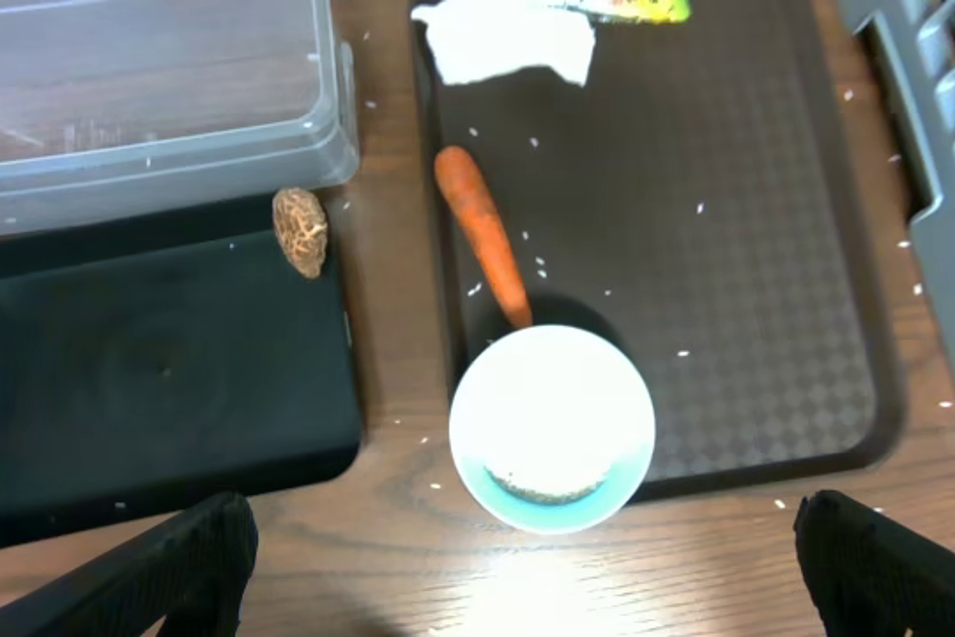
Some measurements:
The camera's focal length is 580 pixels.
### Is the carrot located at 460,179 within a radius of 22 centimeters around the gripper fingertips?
no

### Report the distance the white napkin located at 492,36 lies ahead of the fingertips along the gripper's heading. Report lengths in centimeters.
39.1

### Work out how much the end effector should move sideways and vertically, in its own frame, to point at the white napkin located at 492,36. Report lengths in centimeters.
2.7 left, then 7.4 up

